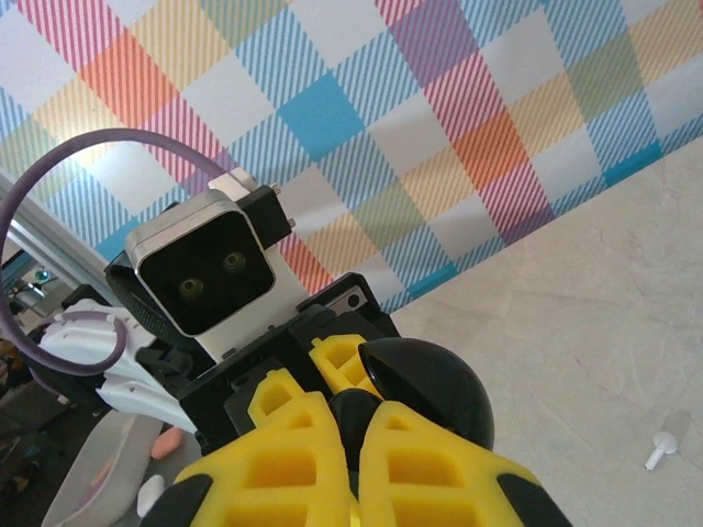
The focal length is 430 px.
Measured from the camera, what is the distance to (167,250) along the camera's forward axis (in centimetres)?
14.1

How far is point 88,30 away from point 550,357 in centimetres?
65.0

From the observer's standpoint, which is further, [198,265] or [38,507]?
[38,507]

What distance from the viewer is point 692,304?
0.41 meters

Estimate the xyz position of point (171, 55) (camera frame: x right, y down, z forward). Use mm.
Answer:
(-215, -259, 529)

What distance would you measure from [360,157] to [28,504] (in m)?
3.33

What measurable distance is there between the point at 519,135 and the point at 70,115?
0.61 m

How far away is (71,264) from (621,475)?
2.323 feet

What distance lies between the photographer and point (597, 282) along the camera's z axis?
494 millimetres

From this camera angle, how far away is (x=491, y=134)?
0.61 m

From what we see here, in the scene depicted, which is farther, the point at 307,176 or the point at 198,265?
the point at 307,176

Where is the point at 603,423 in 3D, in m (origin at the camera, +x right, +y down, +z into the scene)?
(0.228, 0.140, 0.379)

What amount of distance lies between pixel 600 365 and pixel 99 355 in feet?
1.53

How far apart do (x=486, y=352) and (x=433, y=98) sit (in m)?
0.34

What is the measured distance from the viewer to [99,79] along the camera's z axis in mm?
536

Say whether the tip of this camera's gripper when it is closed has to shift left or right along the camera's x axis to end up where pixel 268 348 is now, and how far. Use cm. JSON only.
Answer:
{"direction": "left", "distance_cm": 3.3}

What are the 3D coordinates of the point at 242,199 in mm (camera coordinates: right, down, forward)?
(-41, -26, 171)

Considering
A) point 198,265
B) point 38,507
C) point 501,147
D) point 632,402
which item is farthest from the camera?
point 38,507

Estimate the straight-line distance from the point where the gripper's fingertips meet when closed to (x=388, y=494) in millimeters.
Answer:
35

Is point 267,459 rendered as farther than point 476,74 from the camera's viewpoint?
No

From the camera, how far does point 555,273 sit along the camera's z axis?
54.1 centimetres

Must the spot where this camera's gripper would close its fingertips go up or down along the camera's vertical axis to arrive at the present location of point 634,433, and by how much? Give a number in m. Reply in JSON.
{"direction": "down", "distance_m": 0.106}

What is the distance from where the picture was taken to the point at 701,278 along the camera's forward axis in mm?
424

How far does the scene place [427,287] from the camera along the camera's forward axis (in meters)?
0.73

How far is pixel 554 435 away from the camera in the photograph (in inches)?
15.60

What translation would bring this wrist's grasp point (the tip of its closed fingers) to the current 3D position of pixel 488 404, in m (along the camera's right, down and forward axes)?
(0.031, -0.003, 0.006)

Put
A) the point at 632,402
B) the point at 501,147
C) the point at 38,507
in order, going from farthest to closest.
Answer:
the point at 38,507
the point at 501,147
the point at 632,402
